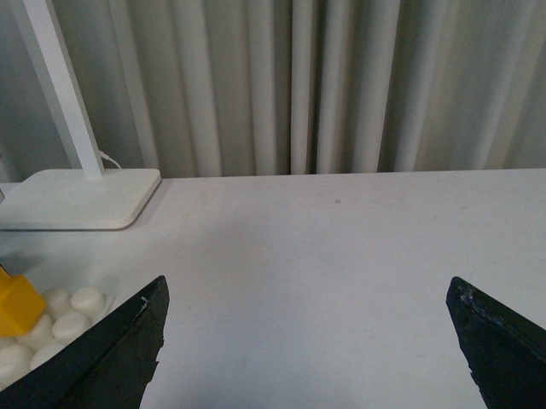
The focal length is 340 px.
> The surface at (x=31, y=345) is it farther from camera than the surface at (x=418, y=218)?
No
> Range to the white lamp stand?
Roughly 488 millimetres
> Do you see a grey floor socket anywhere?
No
